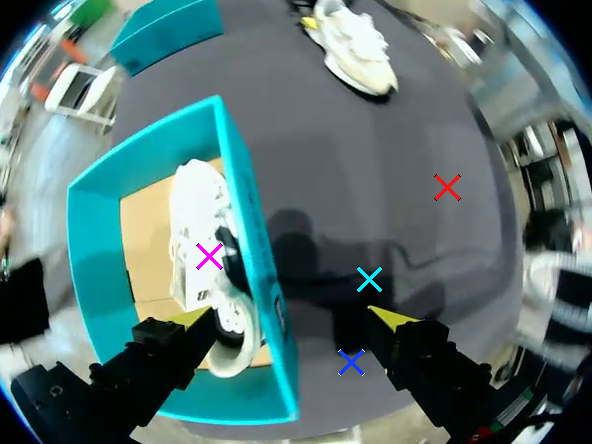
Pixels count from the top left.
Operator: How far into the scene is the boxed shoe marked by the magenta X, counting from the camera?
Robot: About 0.213 metres.
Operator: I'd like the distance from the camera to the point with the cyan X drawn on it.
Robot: About 0.311 metres.
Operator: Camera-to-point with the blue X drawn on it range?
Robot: About 0.295 metres.
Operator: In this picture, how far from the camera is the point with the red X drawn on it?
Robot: About 0.329 metres.
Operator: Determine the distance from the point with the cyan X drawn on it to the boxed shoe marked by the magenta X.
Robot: About 0.238 metres.
